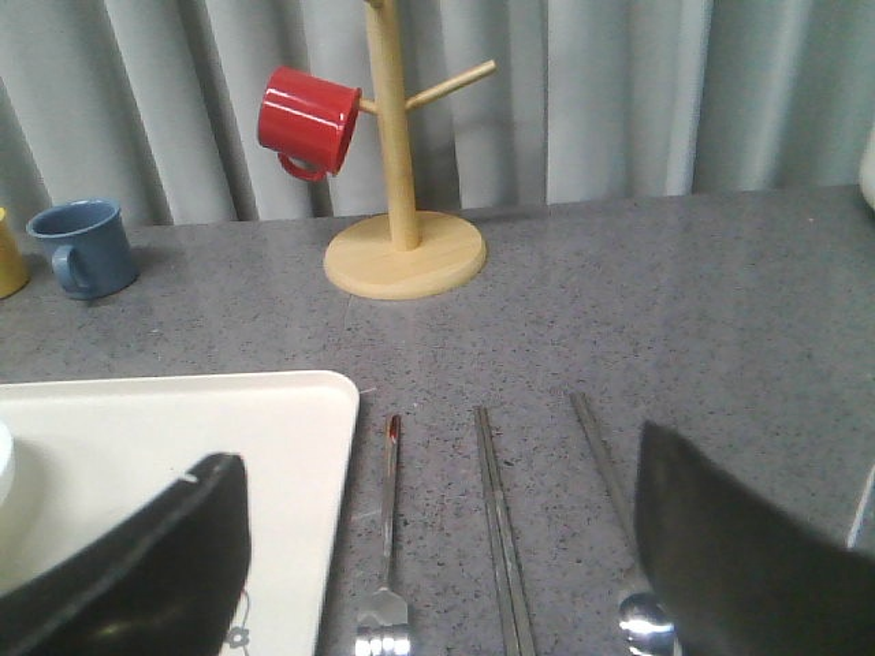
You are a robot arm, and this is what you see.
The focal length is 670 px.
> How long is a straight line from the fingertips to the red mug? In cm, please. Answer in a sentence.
It's 44.8 centimetres.
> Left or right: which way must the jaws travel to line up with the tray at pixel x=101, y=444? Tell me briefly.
Confirmed: left.
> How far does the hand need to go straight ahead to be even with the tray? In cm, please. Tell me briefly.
27.5 centimetres or so.
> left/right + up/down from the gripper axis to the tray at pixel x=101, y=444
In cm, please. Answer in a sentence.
Move 21.6 centimetres left and 15.9 centimetres down.
